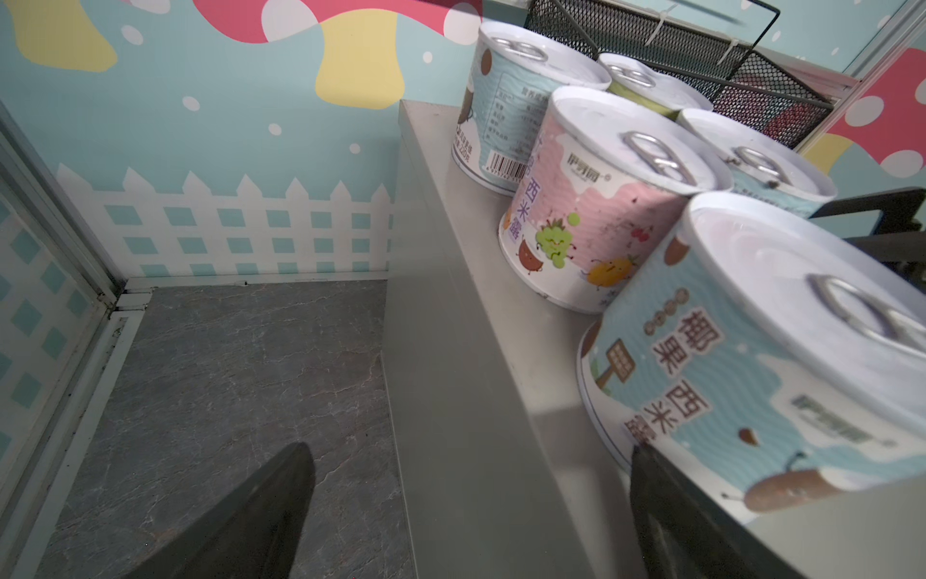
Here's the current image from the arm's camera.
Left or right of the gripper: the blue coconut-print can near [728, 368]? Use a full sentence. Relative to the gripper, the blue coconut-print can near [728, 368] is on the right.
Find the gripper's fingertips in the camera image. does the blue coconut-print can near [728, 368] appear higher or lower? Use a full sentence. The blue coconut-print can near [728, 368] is higher in the camera image.
